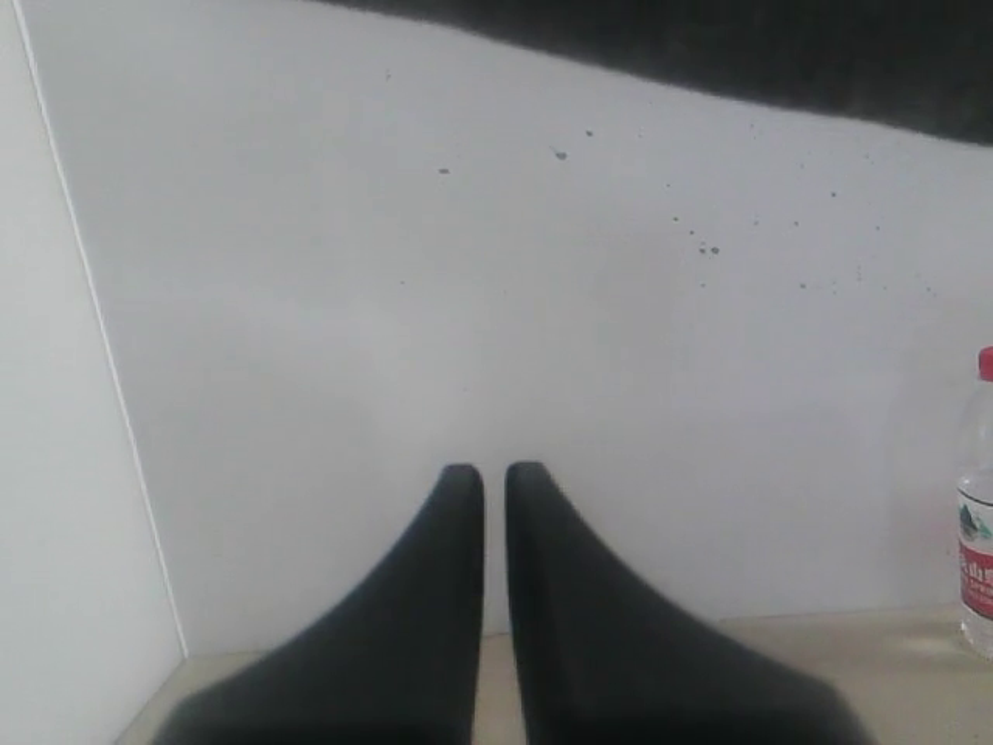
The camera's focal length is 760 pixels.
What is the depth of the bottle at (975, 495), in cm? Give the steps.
Actual span: about 19.3 cm
Opposite edges: (975, 393), (975, 649)
Span in pixels = 649 - 393 = 256 px
Distance = focal length * actual span / span in pixels = 760 * 19.3 / 256 = 57.3 cm
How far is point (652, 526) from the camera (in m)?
0.650
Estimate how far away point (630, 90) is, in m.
0.572
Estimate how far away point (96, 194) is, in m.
0.619
